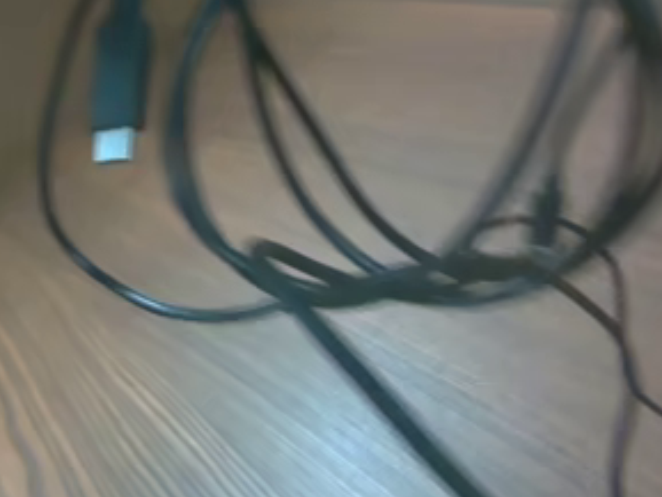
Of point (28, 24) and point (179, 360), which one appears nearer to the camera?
point (179, 360)

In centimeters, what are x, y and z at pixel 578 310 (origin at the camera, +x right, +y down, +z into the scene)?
(14.7, 3.9, 49.3)

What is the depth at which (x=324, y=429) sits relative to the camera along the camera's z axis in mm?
487

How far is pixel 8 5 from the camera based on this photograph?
0.913 metres

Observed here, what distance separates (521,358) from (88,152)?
0.629m

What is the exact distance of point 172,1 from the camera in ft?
3.485

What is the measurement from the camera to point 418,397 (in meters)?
0.482

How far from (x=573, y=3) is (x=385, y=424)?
467 millimetres

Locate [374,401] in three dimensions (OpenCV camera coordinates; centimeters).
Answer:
(2.6, 9.9, 49.0)

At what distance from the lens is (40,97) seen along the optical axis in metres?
0.972

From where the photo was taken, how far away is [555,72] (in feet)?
2.241

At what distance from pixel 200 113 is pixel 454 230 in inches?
15.95

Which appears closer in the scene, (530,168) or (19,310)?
(530,168)

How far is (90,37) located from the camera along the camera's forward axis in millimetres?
999

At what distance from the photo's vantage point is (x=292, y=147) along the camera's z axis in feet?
2.448

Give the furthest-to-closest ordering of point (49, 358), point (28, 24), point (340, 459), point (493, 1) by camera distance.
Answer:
1. point (28, 24)
2. point (493, 1)
3. point (49, 358)
4. point (340, 459)

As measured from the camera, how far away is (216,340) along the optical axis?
579 millimetres

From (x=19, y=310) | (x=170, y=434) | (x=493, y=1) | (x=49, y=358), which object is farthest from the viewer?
(x=493, y=1)

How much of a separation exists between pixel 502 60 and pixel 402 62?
0.342 feet

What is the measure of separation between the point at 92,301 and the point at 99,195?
185 mm

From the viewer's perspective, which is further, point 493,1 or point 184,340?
point 493,1

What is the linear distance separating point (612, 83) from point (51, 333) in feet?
1.702

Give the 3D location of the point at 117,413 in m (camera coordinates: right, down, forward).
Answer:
(-0.166, 0.129, 0.556)
